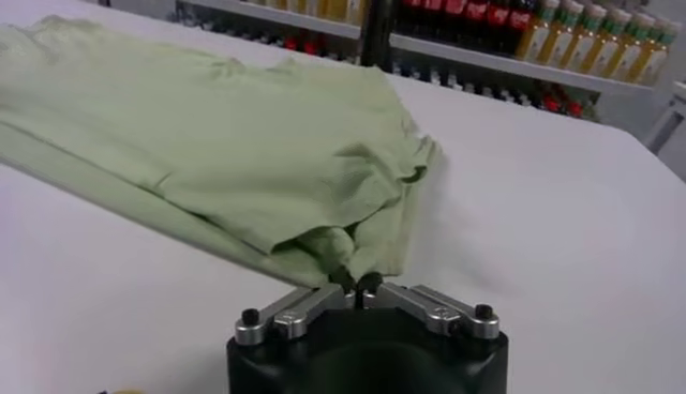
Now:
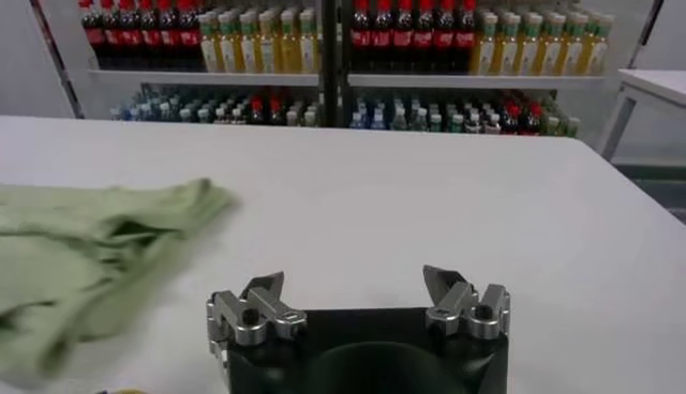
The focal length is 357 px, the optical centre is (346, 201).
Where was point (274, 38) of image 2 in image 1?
out of view
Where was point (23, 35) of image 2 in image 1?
out of view
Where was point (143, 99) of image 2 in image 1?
[176, 18]
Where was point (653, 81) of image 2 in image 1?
out of view
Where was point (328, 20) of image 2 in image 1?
out of view
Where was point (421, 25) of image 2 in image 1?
out of view
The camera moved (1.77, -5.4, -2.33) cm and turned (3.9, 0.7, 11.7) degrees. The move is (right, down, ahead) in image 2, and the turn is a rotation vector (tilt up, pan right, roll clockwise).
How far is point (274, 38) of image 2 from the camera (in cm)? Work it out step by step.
In image 1: out of view, so can't triangulate
Depth ≈ 124.5 cm
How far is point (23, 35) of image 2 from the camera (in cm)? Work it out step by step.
In image 1: out of view, so can't triangulate
Depth ≈ 186.2 cm
